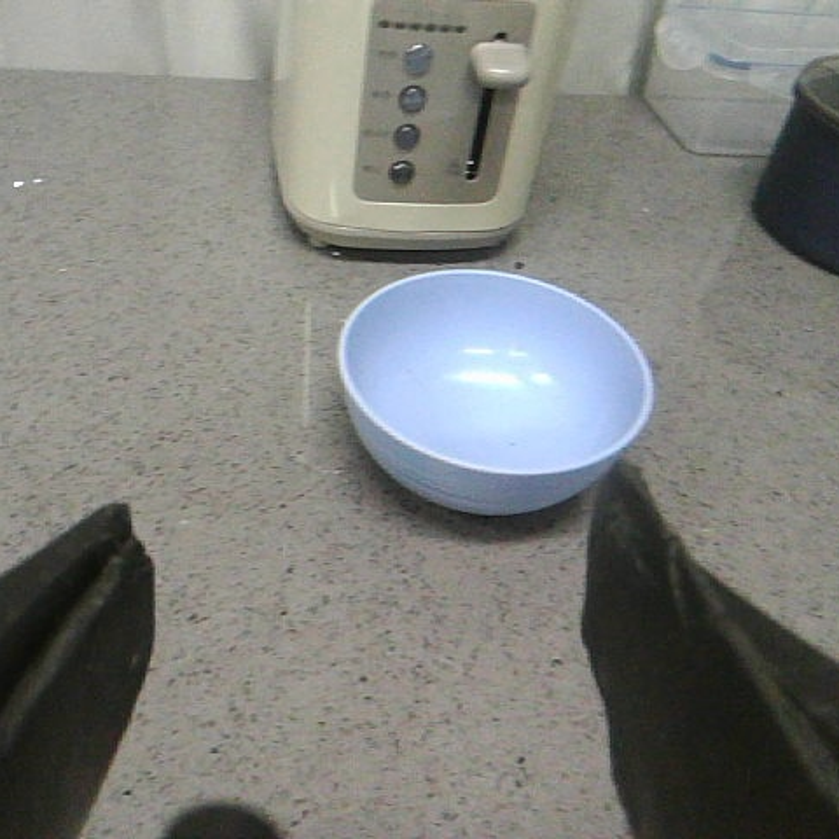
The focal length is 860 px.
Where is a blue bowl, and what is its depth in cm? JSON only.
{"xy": [499, 392], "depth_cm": 41.3}
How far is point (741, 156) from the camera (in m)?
0.664
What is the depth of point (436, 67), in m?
0.430
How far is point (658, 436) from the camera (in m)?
0.419
